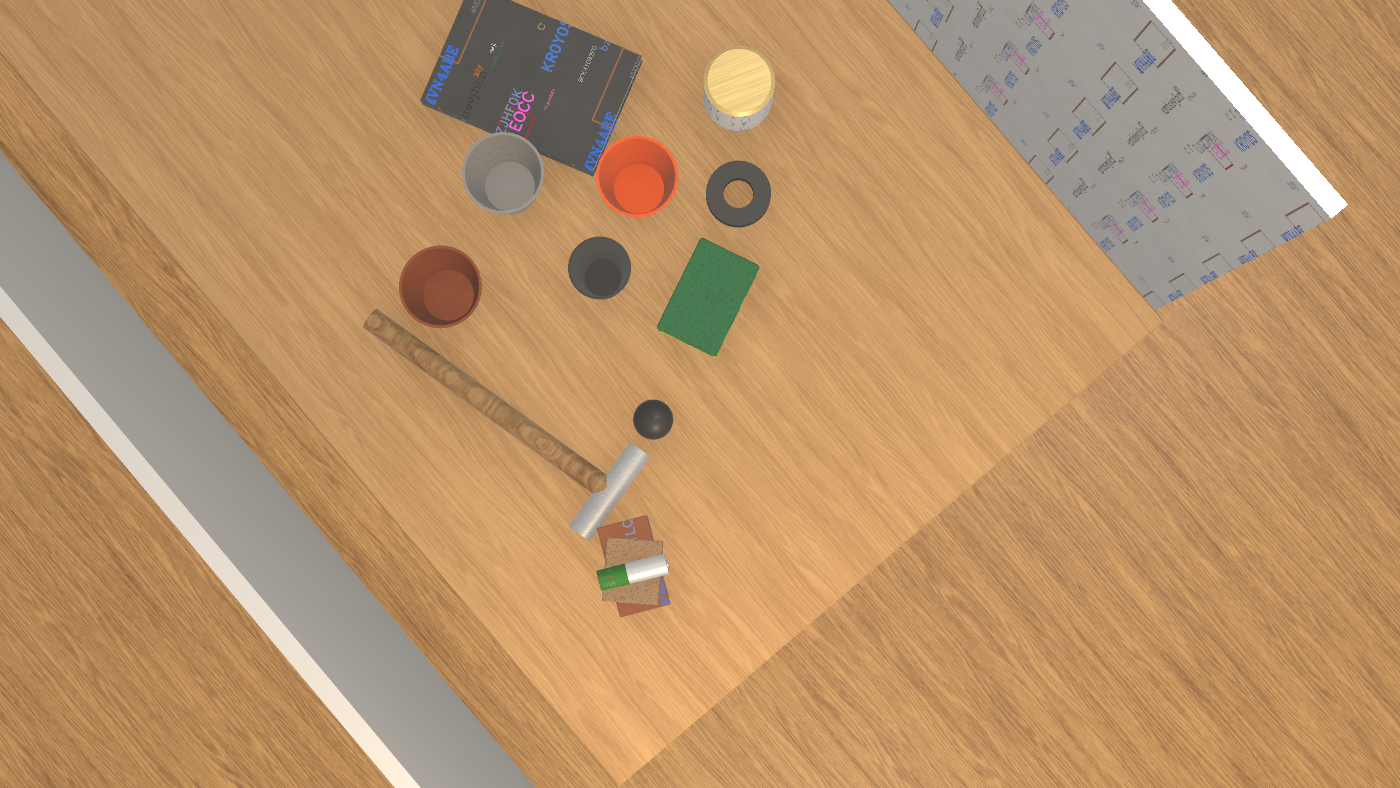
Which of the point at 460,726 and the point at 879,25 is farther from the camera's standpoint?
the point at 460,726

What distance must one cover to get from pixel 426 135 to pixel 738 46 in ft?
1.174

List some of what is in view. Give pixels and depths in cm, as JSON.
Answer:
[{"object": "box", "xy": [628, 554], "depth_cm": 283.9}, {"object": "cup", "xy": [503, 173], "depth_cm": 302.4}]

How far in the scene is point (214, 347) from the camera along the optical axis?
12.516ft

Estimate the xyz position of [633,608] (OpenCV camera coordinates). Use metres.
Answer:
(-0.068, 0.220, 2.908)

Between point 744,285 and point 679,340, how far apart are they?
9.0cm

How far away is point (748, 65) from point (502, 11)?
280mm

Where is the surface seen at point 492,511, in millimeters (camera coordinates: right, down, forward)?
(-221, 125, 3008)

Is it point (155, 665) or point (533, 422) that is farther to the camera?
point (155, 665)

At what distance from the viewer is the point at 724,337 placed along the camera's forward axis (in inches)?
117.68

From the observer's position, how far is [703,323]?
2.990 meters

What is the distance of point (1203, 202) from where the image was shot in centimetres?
301.3

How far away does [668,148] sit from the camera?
303.0 centimetres

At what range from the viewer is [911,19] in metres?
3.632

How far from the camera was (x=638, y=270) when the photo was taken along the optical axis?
9.917 ft

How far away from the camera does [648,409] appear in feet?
9.759

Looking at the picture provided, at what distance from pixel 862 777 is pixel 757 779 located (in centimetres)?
14.0

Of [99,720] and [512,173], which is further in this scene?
[99,720]
